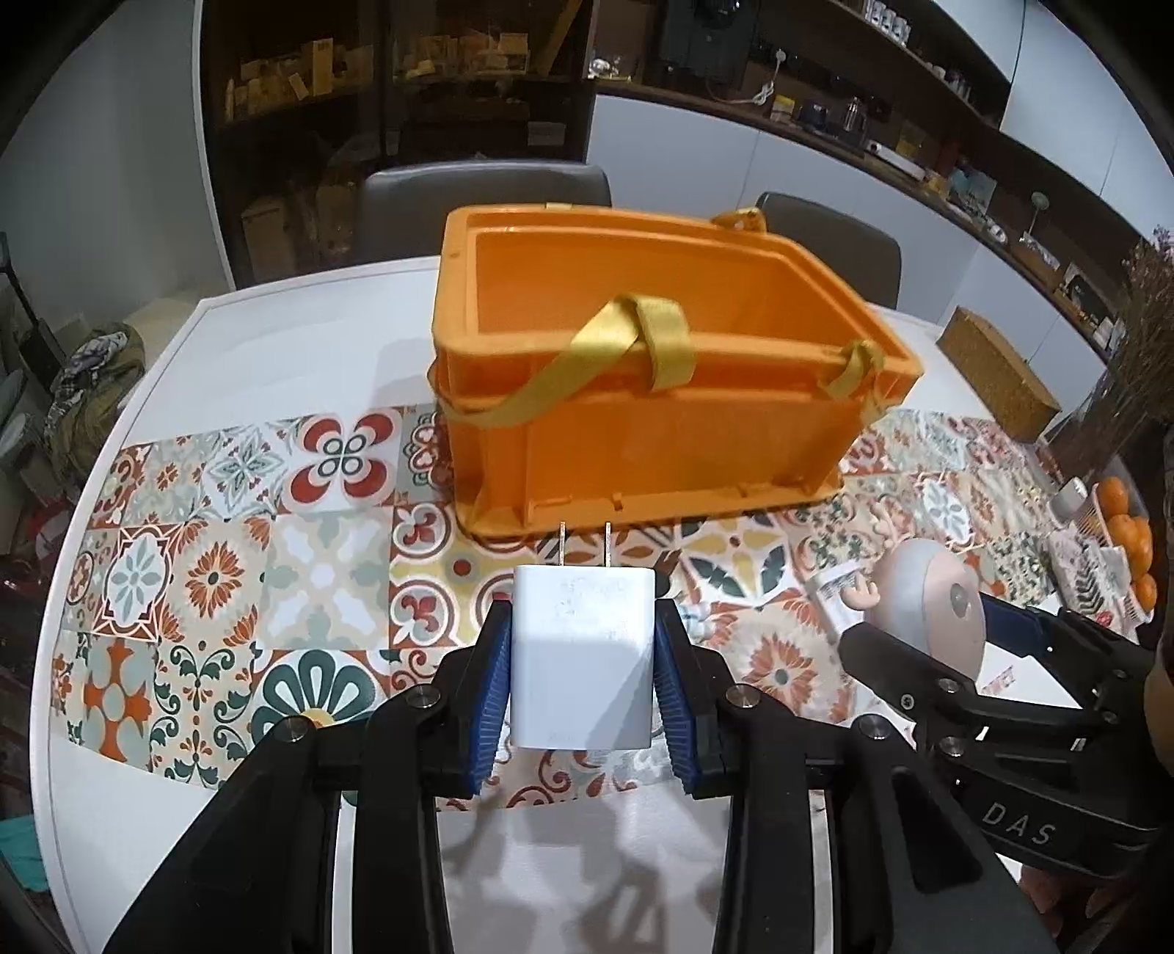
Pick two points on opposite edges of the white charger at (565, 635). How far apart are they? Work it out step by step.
Real size: about 3.4 cm
Endpoints: (512, 634), (653, 638)
Size in the image = sqrt((653 - 512)^2 + (638 - 634)^2) = 141 px
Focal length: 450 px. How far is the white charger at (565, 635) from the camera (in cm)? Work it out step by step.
Distance from the camera = focal length * real size / size in the image = 450 * 3.4 / 141 = 10.9 cm
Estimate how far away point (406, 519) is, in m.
0.28
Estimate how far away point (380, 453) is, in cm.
31.3
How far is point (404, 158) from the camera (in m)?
0.87
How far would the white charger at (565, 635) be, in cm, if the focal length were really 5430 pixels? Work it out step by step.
Distance from the camera = focal length * real size / size in the image = 5430 * 3.4 / 141 = 130.9 cm
